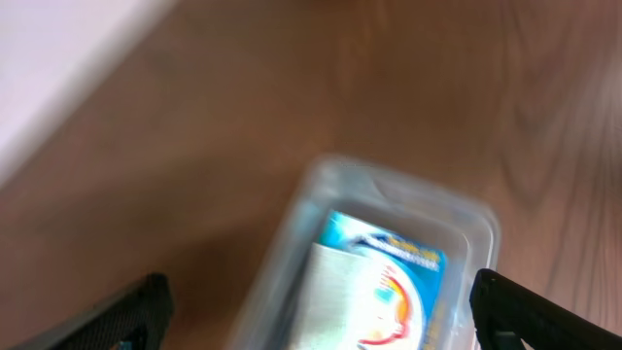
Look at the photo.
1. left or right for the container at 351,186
right
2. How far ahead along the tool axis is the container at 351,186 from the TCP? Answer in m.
0.232
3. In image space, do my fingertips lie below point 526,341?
no
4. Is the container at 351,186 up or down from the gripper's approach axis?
down
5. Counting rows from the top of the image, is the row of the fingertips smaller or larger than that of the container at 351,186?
larger
